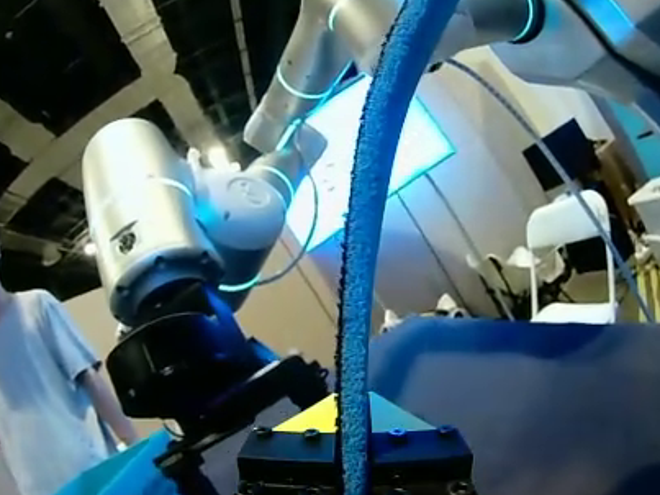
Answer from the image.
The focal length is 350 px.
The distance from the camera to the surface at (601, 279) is 181.6 centimetres.
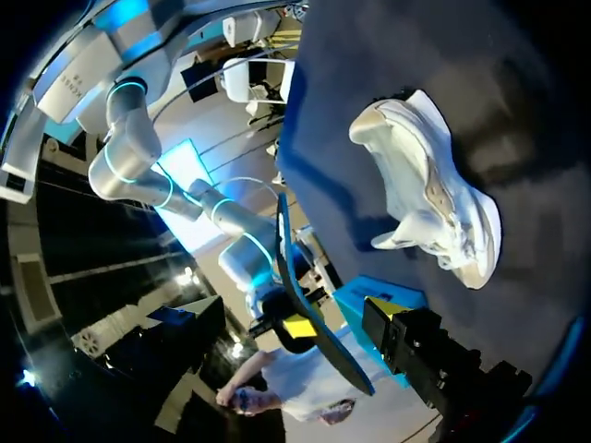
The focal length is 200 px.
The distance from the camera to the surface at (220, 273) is 228.9 centimetres.
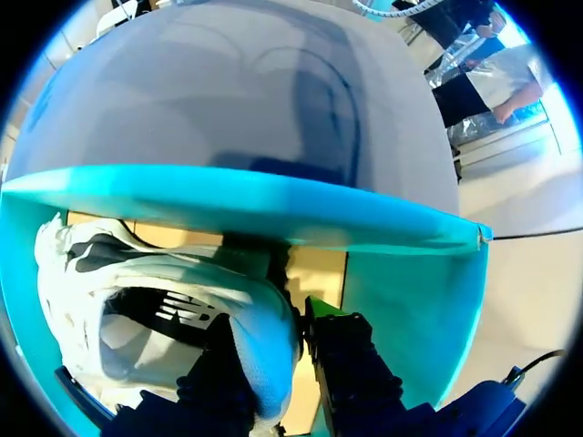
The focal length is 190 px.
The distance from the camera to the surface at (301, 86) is 20.0 centimetres.
